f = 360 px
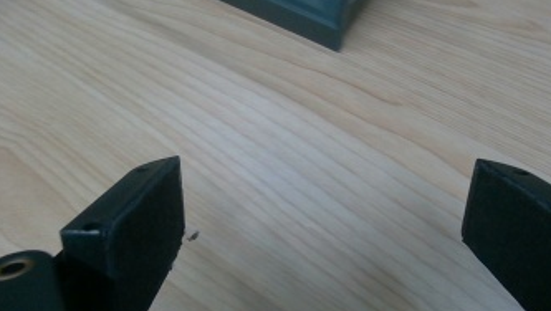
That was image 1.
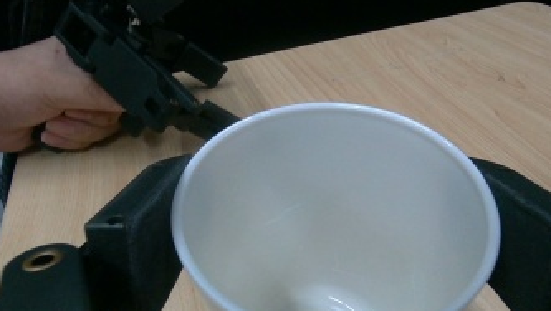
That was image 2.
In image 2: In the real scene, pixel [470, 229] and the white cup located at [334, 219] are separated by 5.5 cm, point to point.
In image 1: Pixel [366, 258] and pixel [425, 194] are 3.6 cm apart.
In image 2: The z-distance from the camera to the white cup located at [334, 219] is 12.9 cm.
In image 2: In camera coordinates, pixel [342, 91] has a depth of 31.5 cm.
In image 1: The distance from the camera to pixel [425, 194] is 13.9 cm.
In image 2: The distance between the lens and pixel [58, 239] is 20.7 cm.
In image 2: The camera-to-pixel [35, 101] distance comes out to 22.2 cm.
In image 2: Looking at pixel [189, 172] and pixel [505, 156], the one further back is pixel [505, 156].
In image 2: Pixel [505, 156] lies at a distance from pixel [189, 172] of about 23.6 cm.
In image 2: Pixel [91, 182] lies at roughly 24.3 cm from the camera.
